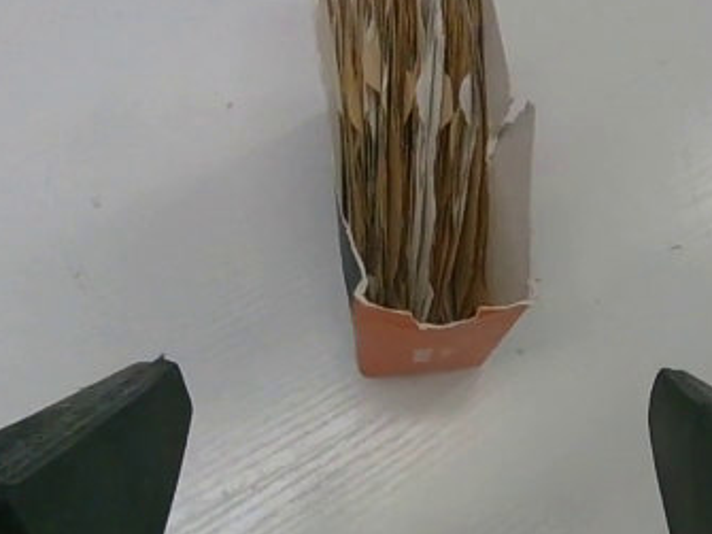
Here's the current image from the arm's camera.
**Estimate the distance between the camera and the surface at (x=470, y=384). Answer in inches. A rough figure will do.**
It's roughly 14 inches from the lens.

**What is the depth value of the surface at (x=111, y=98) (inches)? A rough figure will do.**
About 16 inches.

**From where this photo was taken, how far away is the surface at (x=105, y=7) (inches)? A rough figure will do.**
About 17 inches from the camera.

